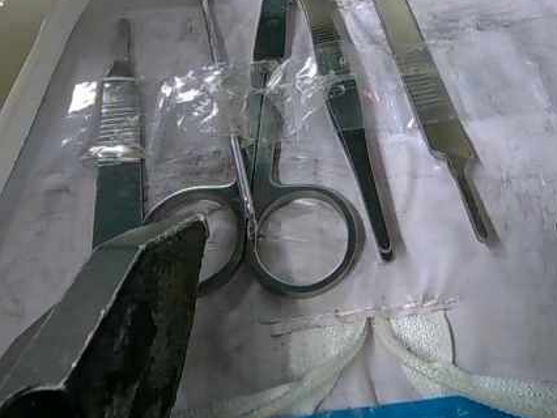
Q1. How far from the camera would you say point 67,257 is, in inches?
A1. About 4.6 in.

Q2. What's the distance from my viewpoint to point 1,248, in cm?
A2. About 12.1 cm.

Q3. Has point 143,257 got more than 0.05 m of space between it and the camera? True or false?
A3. True.

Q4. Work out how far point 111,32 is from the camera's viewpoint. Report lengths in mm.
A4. About 170 mm.

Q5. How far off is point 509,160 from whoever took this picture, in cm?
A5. About 10.8 cm.

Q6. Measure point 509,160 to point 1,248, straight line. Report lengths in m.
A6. About 0.115 m.

